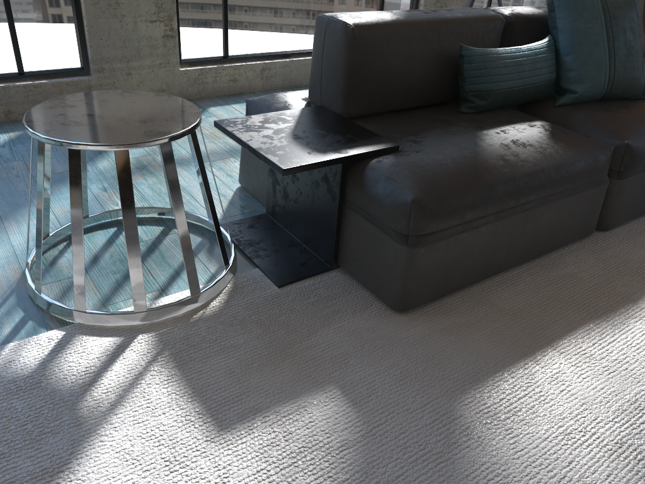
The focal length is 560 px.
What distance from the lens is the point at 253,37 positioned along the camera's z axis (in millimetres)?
3316

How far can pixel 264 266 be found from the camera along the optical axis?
1.75 metres

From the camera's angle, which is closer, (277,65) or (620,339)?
(620,339)

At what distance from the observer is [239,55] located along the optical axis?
3319 millimetres

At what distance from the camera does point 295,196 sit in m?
1.85

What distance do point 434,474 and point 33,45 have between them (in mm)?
2645

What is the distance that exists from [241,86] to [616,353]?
100 inches

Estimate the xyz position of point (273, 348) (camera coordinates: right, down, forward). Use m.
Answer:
(-0.13, 0.28, 1.45)

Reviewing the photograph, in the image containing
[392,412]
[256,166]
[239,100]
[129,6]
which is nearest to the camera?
[392,412]

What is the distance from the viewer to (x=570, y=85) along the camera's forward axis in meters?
2.19

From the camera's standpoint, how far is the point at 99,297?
1.58 m

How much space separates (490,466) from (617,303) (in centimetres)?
83

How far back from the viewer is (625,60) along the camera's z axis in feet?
7.27

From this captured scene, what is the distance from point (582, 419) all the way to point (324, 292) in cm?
75

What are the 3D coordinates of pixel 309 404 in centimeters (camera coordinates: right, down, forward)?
(-3, 38, 129)

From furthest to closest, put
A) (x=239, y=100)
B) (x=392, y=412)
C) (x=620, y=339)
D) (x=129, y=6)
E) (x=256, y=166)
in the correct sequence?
1. (x=239, y=100)
2. (x=129, y=6)
3. (x=256, y=166)
4. (x=620, y=339)
5. (x=392, y=412)

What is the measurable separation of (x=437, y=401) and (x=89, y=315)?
91 centimetres

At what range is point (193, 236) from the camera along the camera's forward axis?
191cm

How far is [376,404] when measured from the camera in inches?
51.2

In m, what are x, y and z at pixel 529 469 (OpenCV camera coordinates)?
(0.44, 0.48, 1.18)

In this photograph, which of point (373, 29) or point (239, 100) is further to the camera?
point (239, 100)

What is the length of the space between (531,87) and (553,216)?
57cm

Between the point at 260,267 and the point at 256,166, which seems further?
the point at 256,166
